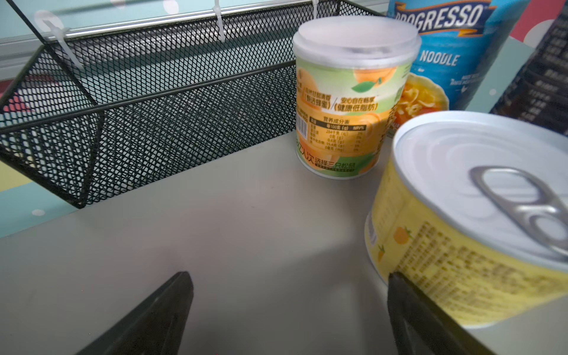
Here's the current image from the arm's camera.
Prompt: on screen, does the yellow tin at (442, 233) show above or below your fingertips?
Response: Above.

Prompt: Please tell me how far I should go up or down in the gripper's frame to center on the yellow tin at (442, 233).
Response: Up by 40 mm.

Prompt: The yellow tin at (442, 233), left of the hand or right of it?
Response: Right.

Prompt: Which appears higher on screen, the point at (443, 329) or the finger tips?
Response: The finger tips.

